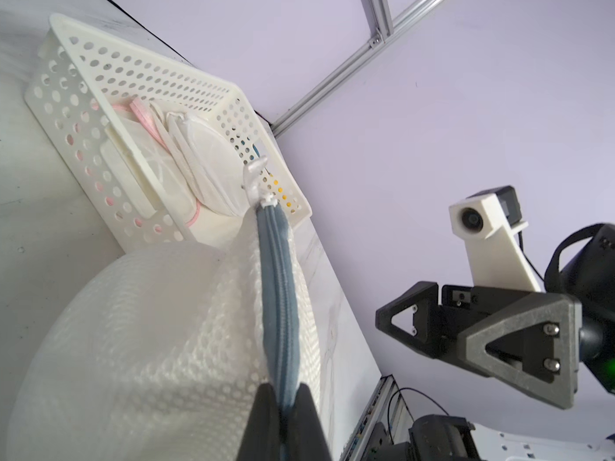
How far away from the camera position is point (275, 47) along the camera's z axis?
0.67 m

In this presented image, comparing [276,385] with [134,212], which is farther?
[134,212]

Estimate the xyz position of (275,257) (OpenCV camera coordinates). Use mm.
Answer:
(-12, 9, 102)

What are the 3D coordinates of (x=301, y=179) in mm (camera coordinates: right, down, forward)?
(-24, -144, 890)

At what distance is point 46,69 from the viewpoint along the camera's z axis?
228 millimetres

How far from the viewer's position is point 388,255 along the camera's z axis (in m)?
0.78

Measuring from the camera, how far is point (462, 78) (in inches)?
28.40

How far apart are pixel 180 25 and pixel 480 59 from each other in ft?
2.14

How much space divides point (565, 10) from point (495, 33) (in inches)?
4.68

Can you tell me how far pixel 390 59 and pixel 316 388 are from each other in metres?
0.86

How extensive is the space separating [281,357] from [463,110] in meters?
0.79

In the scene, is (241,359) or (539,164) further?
(539,164)

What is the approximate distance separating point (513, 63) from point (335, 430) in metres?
0.78

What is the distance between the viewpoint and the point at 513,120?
67.7cm

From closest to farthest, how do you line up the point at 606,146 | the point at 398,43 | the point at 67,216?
the point at 67,216 < the point at 606,146 < the point at 398,43

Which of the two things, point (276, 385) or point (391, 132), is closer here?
point (276, 385)

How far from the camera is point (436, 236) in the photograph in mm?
733

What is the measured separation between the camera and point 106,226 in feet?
0.86

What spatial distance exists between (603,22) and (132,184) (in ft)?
2.91

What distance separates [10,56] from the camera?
10.13 inches

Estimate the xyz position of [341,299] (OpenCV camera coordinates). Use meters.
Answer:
(0.079, 0.155, 0.717)

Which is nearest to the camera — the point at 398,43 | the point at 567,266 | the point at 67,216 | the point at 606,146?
the point at 67,216

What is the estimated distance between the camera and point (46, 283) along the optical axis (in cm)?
20.2
